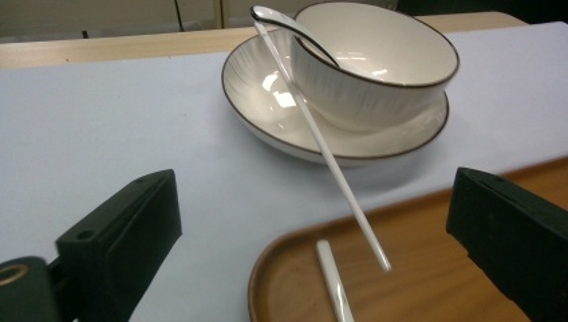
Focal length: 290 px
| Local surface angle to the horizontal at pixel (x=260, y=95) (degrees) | 16 |
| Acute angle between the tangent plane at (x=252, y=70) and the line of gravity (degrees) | 50 |
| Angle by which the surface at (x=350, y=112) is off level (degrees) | 70 |
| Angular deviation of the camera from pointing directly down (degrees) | 42 |
